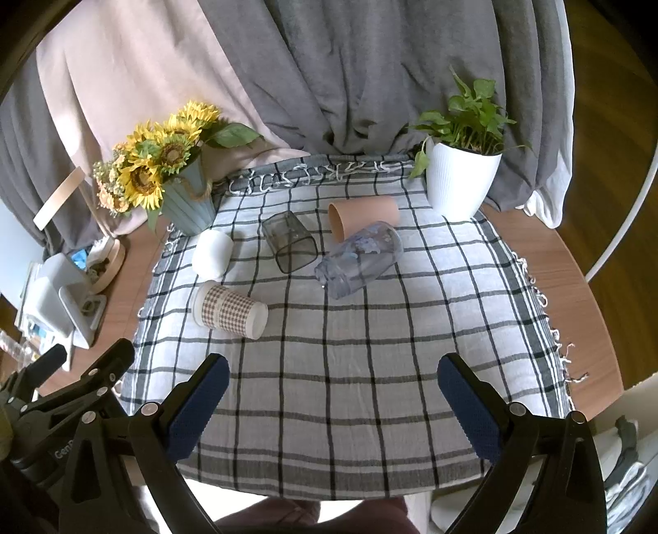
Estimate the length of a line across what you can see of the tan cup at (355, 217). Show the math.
Physical size: about 12.0 cm
Edges: (329, 223), (398, 209)
Size in pixels = sqrt((398 - 329)^2 + (223 - 209)^2) = 70 px
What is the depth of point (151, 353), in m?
0.34
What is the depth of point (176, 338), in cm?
35.4
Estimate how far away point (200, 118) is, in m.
0.34
